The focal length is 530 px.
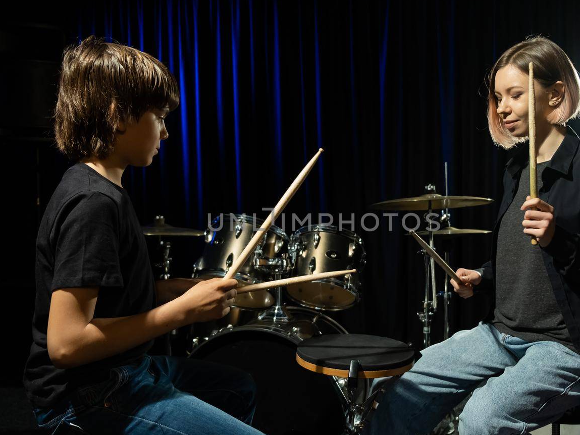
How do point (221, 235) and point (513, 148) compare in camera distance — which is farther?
point (513, 148)

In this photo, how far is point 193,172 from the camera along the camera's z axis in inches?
164

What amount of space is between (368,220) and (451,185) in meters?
0.61

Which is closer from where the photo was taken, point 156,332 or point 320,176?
point 156,332

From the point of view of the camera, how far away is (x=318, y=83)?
12.3 ft

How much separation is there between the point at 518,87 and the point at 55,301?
47.9 inches

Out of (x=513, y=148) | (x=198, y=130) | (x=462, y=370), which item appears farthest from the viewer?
(x=198, y=130)

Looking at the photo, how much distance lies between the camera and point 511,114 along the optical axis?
1405mm

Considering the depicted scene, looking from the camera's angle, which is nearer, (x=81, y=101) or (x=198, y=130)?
(x=81, y=101)

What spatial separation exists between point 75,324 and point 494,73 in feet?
4.30

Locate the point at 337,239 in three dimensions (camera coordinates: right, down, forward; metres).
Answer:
(0.24, 0.11, 2.66)

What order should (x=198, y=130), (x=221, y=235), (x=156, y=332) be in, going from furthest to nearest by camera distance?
1. (x=198, y=130)
2. (x=221, y=235)
3. (x=156, y=332)

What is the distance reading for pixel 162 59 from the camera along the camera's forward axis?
4.24 metres

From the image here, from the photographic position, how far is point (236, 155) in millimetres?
3971

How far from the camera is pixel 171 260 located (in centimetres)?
380

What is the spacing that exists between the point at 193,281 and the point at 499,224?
2.97 feet

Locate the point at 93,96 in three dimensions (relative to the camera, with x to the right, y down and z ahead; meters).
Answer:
(-0.42, -0.26, 1.15)

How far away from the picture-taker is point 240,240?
2.69 meters

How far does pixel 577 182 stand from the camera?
4.28 feet

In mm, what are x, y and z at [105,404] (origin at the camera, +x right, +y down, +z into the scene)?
(-354, 362, 1044)

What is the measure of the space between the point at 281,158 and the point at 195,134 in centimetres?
77

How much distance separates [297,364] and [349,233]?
0.78 metres

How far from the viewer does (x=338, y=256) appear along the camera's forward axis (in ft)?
8.64
